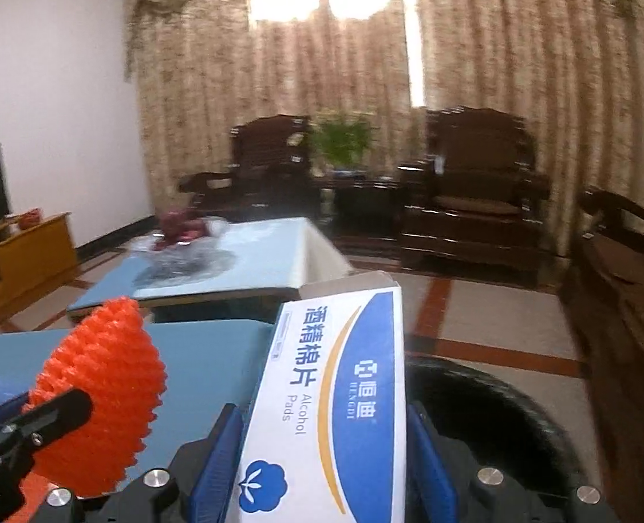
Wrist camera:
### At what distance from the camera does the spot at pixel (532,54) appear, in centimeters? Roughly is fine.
Roughly 187 cm from the viewpoint.

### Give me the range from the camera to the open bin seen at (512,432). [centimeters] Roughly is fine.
28 cm from the camera.

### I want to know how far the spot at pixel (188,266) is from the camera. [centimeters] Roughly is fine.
The depth is 76 cm.

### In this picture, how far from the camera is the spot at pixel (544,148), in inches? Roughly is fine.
About 81 in.

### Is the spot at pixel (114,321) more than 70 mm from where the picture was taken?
yes

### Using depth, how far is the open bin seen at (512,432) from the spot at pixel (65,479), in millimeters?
About 363 mm apart.

